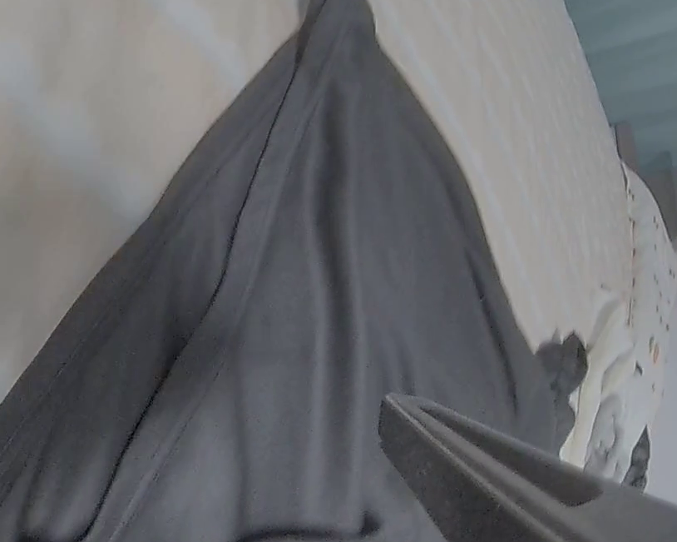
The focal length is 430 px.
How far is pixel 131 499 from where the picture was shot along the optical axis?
132 millimetres

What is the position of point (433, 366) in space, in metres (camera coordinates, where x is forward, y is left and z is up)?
(0.275, -0.059, -0.058)

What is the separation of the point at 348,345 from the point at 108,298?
11.4 centimetres

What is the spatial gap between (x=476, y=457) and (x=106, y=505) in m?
0.118

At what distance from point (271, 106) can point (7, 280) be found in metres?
0.130

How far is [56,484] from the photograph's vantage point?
11.2cm

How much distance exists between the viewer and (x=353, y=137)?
0.201m

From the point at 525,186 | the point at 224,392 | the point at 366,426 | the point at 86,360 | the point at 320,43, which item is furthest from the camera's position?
the point at 525,186

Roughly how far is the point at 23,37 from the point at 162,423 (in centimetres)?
14.1

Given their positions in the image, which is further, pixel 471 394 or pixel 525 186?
pixel 525 186

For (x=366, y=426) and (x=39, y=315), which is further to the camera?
(x=366, y=426)

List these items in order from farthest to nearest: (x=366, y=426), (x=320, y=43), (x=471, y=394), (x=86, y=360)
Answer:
1. (x=471, y=394)
2. (x=366, y=426)
3. (x=320, y=43)
4. (x=86, y=360)

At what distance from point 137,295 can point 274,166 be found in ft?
0.266

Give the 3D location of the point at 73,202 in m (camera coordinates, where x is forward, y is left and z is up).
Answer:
(0.116, 0.081, 0.020)

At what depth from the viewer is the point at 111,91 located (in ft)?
0.405

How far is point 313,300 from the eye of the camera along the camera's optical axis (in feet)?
0.644

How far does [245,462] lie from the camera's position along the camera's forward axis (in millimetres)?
170

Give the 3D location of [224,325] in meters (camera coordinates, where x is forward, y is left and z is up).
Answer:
(0.160, 0.041, -0.021)

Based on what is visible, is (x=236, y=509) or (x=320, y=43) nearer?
(x=236, y=509)

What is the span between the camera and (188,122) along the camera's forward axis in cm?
14.9

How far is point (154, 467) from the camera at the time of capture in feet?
0.454

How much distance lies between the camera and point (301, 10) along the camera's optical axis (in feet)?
0.654
